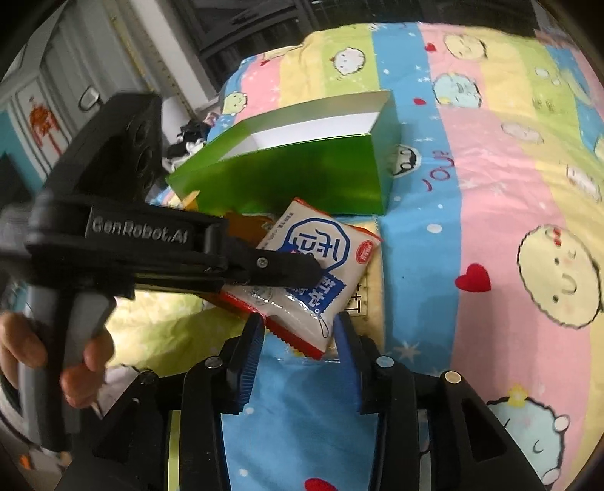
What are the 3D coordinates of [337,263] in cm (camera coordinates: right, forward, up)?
(2.2, 13.5, -0.3)

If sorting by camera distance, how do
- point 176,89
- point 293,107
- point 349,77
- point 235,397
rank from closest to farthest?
point 235,397 < point 293,107 < point 349,77 < point 176,89

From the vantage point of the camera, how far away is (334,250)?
0.458 feet

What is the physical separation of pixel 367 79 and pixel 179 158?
1.897ft

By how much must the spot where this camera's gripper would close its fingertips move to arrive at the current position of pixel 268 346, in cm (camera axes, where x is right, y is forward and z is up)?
(-2.2, 1.8, -2.2)

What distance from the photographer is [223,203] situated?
255mm

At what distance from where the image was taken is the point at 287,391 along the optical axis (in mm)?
121

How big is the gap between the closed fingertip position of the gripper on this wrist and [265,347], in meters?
0.037

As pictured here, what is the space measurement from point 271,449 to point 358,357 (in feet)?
0.266

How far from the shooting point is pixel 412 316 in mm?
126

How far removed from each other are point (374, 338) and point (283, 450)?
8.1 cm

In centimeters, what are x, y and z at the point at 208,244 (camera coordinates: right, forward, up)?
(-3.0, 7.2, 0.5)

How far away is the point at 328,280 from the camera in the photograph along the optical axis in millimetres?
131

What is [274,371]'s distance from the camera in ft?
0.435

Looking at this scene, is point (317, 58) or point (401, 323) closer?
point (401, 323)

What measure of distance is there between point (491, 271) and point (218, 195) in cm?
27.0

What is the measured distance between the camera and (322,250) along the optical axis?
141mm

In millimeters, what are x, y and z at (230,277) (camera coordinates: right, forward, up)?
(-30, 97, -8)

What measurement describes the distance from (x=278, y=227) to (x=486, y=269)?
147 millimetres

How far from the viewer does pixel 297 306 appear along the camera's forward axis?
0.125m

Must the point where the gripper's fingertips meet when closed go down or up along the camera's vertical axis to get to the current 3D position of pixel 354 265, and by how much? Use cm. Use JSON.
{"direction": "up", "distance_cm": 3.2}

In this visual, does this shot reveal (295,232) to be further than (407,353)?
Yes

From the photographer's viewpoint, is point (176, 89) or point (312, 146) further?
point (176, 89)

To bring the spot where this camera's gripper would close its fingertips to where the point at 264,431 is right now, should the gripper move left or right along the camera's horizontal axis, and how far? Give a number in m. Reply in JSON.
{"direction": "left", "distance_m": 0.021}

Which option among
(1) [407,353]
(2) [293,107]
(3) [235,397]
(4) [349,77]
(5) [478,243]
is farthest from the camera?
(4) [349,77]

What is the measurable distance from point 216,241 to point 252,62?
71.2 centimetres

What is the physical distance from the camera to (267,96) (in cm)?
48.2
